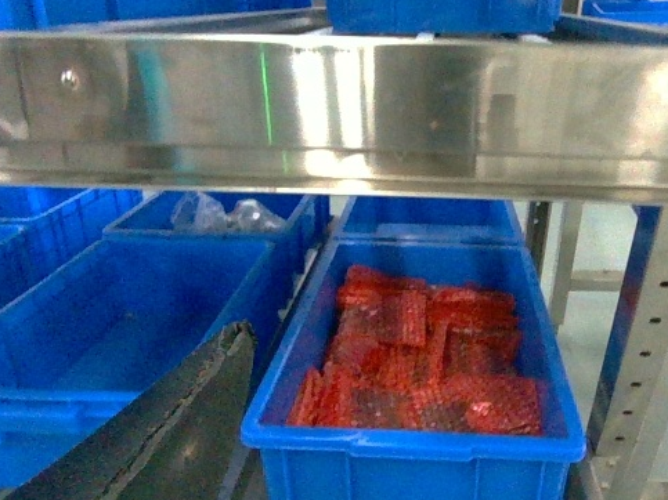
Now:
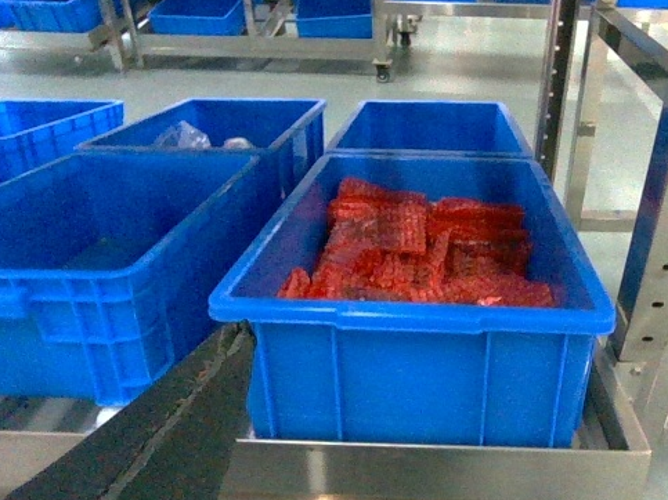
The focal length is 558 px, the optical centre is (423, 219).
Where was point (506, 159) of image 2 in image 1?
[499, 246]
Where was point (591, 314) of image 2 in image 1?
[564, 443]
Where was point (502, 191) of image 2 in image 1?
[495, 277]
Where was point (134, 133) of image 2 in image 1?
[156, 205]
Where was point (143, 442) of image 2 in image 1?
on the gripper
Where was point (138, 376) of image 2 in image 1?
hidden
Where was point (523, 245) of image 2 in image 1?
[513, 333]
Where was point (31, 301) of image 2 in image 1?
[84, 417]
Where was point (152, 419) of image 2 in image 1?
on the gripper
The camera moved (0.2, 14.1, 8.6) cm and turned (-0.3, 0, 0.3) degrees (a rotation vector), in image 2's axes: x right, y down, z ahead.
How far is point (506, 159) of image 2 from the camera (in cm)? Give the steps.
Match in image 1: (499, 246)
Lens distortion: small
Without the rotation = (499, 246) rotated by (0.3, 0, -0.3) degrees = (499, 243)
Shift in y = 243 − 159 = 84 px
Pixels from centre = 243 − 219 = 24 px
Depth = (focal length × move down − pixels from centre × move ahead) ÷ shift = (558 × 14.1 − 24 × 8.6) ÷ 84 = (7867.8 − 206.4) ÷ 84 = 7661.4 ÷ 84 = 91.2 cm
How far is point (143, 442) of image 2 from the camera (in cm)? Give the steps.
Match in image 1: it moves with the camera, so can't triangulate
Depth ≈ 7.0 cm
